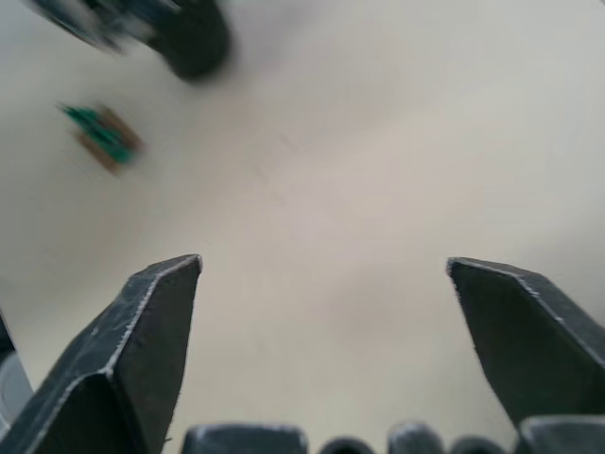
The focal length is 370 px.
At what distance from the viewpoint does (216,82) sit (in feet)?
0.746

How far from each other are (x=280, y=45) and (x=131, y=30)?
89 millimetres

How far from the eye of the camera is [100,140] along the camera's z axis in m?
0.222

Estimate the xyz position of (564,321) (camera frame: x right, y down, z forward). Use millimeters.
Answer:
(45, 17, 64)

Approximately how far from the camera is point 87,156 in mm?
225

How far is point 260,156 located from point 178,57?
0.229ft

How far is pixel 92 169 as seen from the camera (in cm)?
22.3

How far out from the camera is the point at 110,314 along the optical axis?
65 mm

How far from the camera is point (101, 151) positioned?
22.3 centimetres

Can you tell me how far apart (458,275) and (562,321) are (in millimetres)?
36

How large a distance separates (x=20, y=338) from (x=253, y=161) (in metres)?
0.165

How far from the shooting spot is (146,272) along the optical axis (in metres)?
0.078

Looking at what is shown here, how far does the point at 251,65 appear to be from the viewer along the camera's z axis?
0.228 meters

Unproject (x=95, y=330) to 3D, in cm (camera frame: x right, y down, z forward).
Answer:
(-3.6, 1.8, 6.2)

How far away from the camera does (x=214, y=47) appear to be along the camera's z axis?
0.684 feet

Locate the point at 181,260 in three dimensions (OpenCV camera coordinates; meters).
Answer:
(-0.032, 0.009, 0.093)
